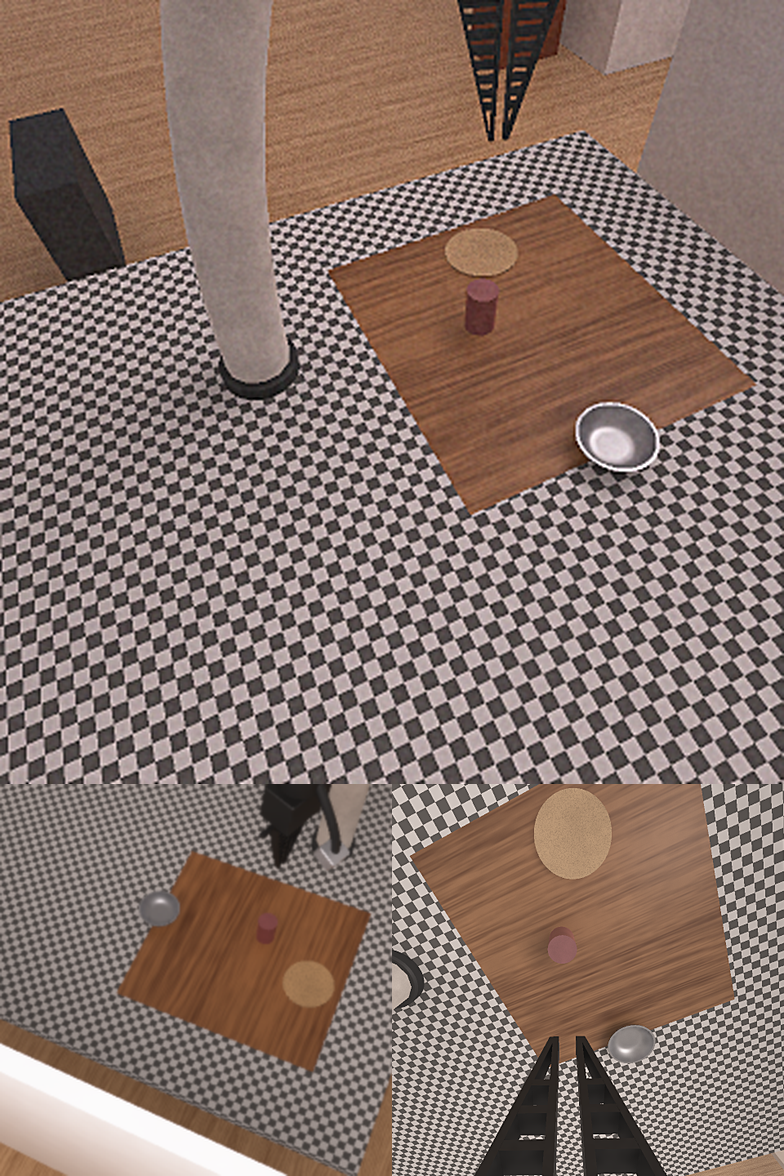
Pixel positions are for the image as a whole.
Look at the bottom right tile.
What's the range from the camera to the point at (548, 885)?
303 mm from the camera.

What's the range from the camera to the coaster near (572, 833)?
280 mm from the camera.

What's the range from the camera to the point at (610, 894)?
319 mm from the camera.

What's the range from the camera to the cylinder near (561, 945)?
280 mm from the camera.

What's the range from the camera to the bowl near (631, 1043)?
423 mm from the camera.

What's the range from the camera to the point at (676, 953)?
367 mm from the camera.

